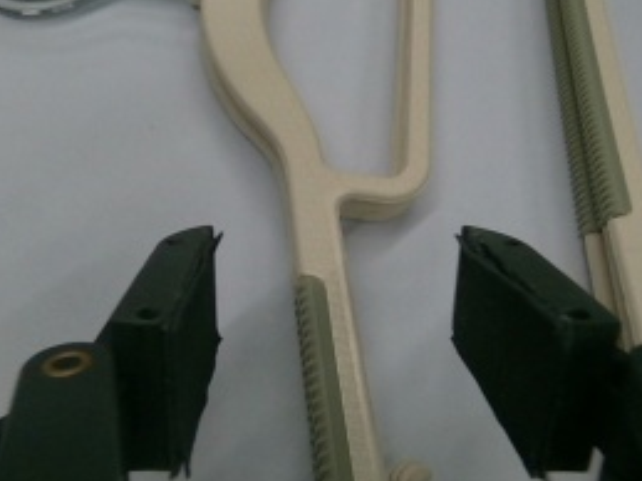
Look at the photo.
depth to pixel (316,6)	182 millimetres
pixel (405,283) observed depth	139 millimetres
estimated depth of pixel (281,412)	121 millimetres
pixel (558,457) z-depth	76 millimetres
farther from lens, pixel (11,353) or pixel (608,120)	Pixel (608,120)
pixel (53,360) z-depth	65 millimetres
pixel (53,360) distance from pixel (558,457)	68 millimetres
